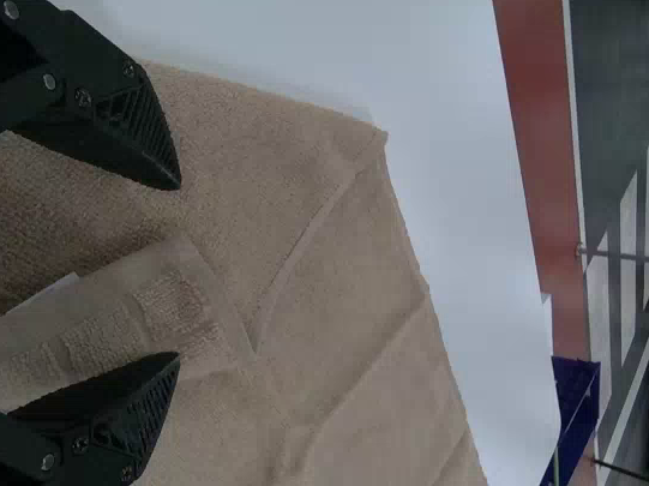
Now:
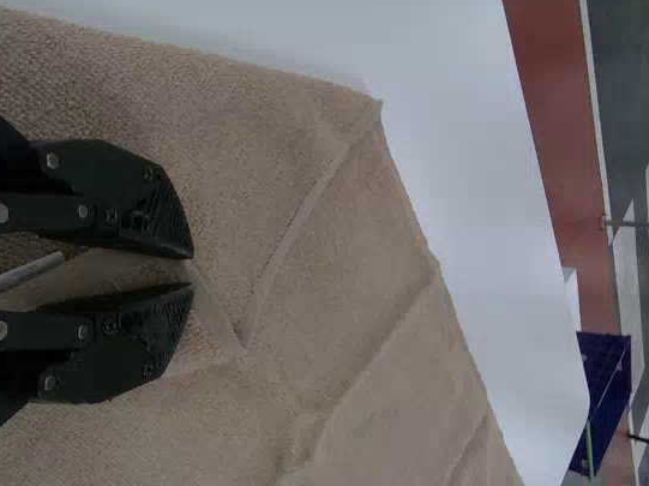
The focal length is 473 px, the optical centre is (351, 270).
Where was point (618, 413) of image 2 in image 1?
[585, 438]
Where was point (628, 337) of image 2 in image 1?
[597, 364]
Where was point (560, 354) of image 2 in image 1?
[536, 379]
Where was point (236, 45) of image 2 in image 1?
[259, 75]
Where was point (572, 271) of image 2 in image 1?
[547, 297]
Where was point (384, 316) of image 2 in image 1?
[376, 335]
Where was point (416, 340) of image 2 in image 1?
[404, 359]
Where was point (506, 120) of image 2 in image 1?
[498, 154]
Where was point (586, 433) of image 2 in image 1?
[554, 457]
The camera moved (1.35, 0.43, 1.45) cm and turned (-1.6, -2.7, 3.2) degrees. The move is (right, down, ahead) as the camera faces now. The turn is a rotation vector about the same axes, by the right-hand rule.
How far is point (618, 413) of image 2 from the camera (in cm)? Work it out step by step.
In image 1: (585, 438)
Lens distortion: small
Corrected for the turn = (585, 438) rotated by (1.6, 2.7, -3.2) degrees = (620, 413)
Disparity in x = 620 - 618 = 2 px, too small to triangulate
Estimated depth ≈ 206.9 cm
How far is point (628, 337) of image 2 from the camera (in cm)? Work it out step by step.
In image 1: (597, 364)
Lens distortion: small
Corrected for the turn = (597, 364) rotated by (1.6, 2.7, -3.2) degrees = (629, 338)
Disparity in x = 629 - 628 = 1 px, too small to triangulate
Estimated depth ≈ 205.9 cm
